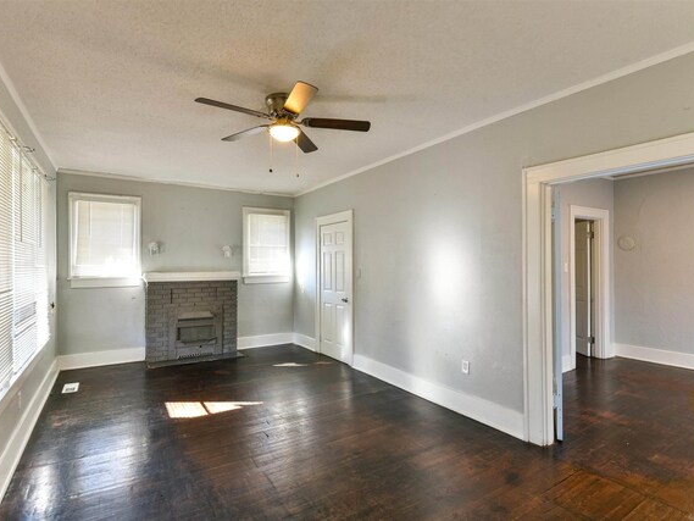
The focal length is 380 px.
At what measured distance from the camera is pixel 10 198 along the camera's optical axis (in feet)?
8.20

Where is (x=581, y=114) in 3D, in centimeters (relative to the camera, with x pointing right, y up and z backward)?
(163, 102, -269)

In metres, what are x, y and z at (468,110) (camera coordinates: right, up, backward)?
(0.98, 1.20, -3.08)

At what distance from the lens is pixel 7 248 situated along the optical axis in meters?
2.43

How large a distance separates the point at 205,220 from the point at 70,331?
2321 millimetres

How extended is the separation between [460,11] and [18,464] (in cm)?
395

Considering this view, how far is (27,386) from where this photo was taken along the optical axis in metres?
3.08

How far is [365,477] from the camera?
2512mm

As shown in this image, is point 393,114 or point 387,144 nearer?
point 393,114

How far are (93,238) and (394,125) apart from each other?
14.0 ft

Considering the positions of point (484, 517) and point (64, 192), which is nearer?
point (484, 517)

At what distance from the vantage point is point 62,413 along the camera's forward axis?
348cm

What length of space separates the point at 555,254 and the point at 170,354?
16.2 ft

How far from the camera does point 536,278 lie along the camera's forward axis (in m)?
2.95

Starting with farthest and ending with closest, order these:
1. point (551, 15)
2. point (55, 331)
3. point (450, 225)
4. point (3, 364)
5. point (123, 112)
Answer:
1. point (55, 331)
2. point (450, 225)
3. point (123, 112)
4. point (3, 364)
5. point (551, 15)

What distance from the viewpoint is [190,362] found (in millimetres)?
5265

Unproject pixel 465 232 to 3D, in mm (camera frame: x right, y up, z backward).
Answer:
(1085, 258, -3522)

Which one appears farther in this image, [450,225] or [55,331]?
[55,331]

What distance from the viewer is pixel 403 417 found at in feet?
11.3

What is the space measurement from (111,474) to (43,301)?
6.90ft

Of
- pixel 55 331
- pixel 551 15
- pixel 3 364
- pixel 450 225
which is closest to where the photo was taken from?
pixel 551 15

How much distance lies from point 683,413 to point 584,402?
2.48 ft

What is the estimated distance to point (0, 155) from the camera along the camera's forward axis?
2.28m
